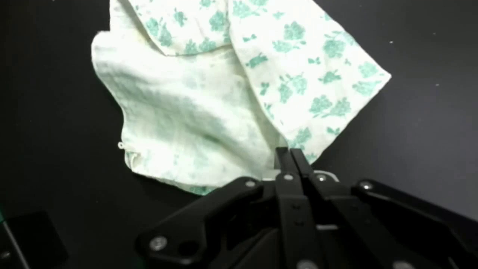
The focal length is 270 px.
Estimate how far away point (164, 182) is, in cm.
21.0
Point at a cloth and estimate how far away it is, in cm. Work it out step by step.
Pixel: (238, 77)
Edges: (114, 97), (372, 97)
Span in the image = 372 - 114 = 258 px
Actual span ≈ 18.8 cm
Distance from the camera = focal length × actual span / span in the image = 270 × 18.8 / 258 = 19.7 cm
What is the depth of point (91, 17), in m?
0.23
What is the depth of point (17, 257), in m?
0.19
